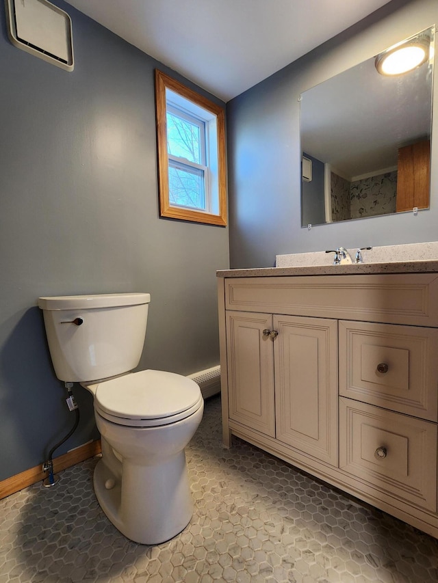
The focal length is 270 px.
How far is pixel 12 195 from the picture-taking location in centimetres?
108

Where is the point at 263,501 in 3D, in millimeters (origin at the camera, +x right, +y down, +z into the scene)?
(162, 771, 1008)

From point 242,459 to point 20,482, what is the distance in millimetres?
913

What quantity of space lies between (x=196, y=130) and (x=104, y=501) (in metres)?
2.12

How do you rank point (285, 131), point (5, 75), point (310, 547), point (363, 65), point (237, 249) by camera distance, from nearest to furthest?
point (310, 547), point (5, 75), point (363, 65), point (285, 131), point (237, 249)

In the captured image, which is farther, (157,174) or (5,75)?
(157,174)

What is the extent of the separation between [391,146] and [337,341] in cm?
101

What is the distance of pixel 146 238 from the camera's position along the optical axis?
1522 millimetres

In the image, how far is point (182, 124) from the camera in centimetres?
182

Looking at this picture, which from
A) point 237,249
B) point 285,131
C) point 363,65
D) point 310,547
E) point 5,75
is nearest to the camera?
point 310,547

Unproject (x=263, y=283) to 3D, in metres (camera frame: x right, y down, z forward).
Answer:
(0.18, -0.03, 1.11)

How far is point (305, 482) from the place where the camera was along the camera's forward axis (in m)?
1.10

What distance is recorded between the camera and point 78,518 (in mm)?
965

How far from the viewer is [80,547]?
85 centimetres

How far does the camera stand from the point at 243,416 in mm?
1229

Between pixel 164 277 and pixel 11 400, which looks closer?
pixel 11 400

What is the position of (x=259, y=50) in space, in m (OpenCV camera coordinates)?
(0.22, -1.30, 1.49)

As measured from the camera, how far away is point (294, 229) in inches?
64.1

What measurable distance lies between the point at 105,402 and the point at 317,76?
1.85 m

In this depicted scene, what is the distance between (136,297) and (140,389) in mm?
414

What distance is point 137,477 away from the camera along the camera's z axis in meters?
0.88

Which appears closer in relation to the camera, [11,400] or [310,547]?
[310,547]

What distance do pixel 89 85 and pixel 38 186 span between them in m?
0.57
